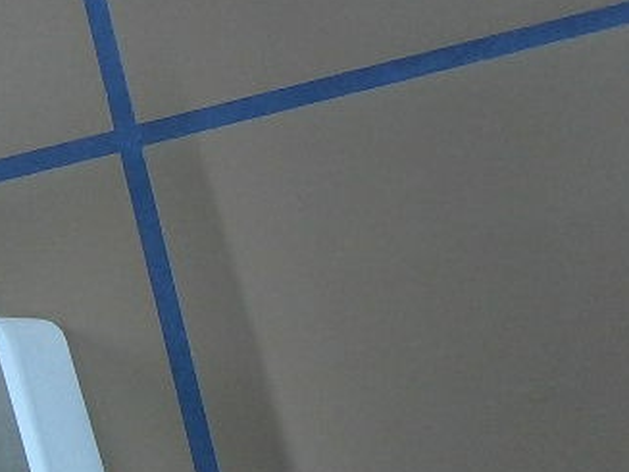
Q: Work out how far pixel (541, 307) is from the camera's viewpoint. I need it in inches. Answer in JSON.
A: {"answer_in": 15.5}
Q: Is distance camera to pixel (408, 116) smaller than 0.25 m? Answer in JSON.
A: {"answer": false}
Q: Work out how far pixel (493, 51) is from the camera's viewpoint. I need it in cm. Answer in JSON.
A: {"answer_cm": 39.5}
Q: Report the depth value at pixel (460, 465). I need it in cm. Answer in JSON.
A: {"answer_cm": 39.2}
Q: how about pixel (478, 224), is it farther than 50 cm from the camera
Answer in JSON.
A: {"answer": false}
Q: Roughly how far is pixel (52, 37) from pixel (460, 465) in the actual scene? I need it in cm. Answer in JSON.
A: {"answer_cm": 25.8}
